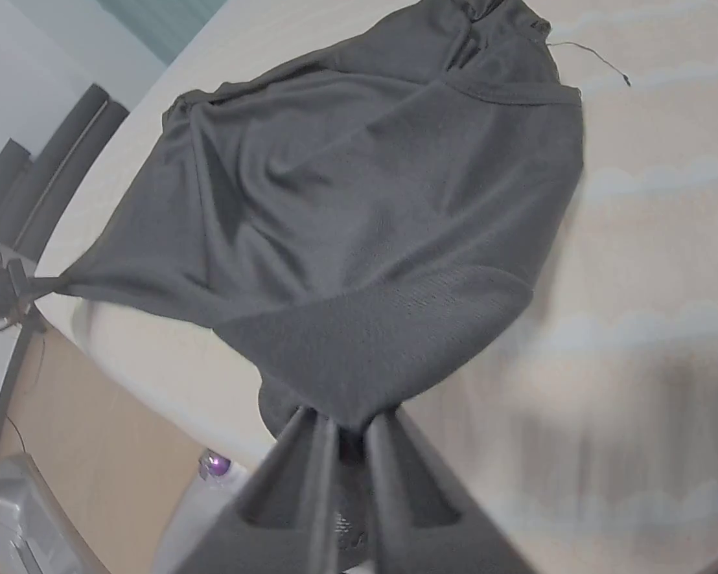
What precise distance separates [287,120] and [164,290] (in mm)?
199

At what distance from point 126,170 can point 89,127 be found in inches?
74.51

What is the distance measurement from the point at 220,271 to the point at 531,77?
25.1cm

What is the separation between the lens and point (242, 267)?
230 millimetres

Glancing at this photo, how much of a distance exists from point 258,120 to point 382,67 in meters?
0.154

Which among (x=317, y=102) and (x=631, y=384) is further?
(x=317, y=102)

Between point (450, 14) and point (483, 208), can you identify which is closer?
point (483, 208)

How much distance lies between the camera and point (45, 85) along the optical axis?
1428 millimetres

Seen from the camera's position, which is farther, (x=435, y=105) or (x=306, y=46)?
(x=306, y=46)

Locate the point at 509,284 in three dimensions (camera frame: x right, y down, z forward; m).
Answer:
(0.058, 0.000, 0.126)

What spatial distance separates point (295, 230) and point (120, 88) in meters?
2.535

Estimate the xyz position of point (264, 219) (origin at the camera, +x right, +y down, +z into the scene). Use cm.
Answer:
(-7.3, -5.1, 25.1)

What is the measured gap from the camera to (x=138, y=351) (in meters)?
0.285

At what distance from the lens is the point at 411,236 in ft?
0.588

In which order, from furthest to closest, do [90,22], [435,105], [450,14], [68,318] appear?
[90,22] > [68,318] > [450,14] > [435,105]

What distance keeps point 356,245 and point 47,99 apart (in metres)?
2.722

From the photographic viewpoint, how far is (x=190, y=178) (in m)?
0.337

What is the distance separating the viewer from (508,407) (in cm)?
14.3

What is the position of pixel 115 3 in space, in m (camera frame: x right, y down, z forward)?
(-1.621, -1.795, 1.376)

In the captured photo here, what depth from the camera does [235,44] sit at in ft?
1.780

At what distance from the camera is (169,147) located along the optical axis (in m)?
0.408

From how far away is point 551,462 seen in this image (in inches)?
4.99

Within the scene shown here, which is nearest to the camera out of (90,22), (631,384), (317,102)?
(631,384)
